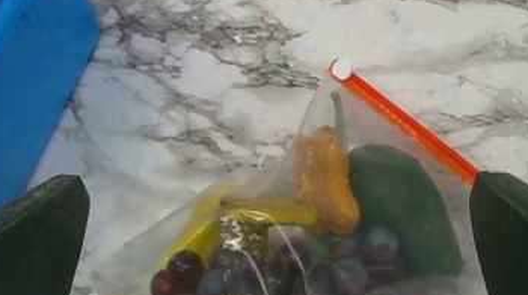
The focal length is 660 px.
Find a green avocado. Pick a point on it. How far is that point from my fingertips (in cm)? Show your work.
Where the fingertips would meet: at (279, 186), depth: about 14.9 cm
Green avocado: at (396, 191), depth: about 38.6 cm
Ahead = object depth - fingertip depth = 38.6 - 14.9 = 23.7 cm
Right of the fingertips: about 5.8 cm
Down from the fingertips: about 3.3 cm
Distance = sqrt(ahead^2 + right^2 + down^2) = sqrt(23.7^2 + 5.8^2 + 3.3^2) = 24.6 cm
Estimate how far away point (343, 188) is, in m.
0.380
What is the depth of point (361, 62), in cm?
50.2
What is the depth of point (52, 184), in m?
0.133
